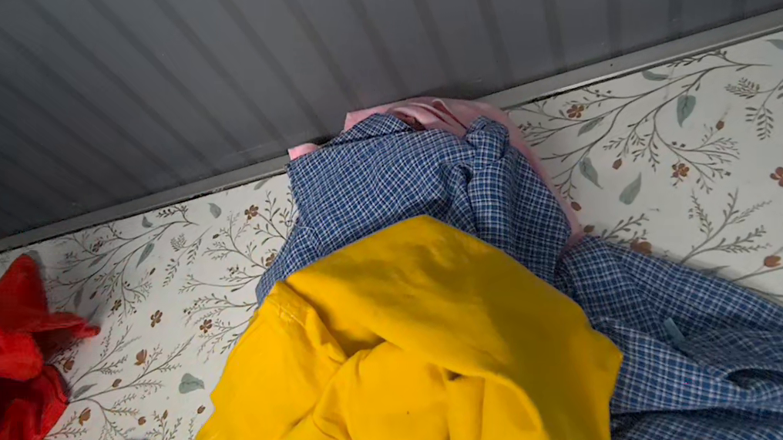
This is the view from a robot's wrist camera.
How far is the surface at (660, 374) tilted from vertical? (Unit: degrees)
around 54°
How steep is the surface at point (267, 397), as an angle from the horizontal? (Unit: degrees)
around 44°
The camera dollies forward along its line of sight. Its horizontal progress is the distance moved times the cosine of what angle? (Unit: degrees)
around 51°
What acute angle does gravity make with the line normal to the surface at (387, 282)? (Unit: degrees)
around 24°
